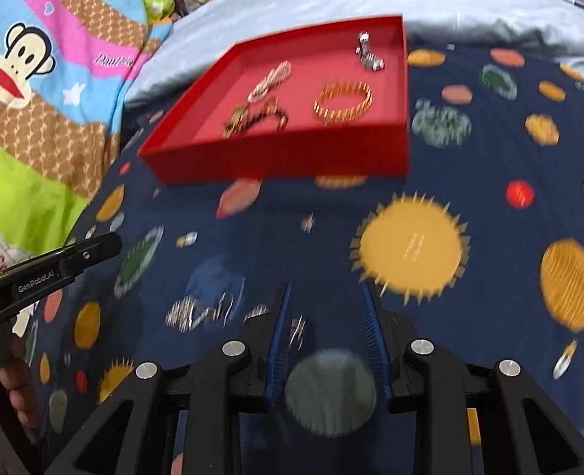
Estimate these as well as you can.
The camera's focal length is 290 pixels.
### depth of point (366, 451)
Approximately 114 millimetres.

### checking depth order, point (122, 337) or point (416, 83) nearer the camera?
Point (122, 337).

### How far off is point (331, 423) from whoever took this picture?
Approximately 128 millimetres.

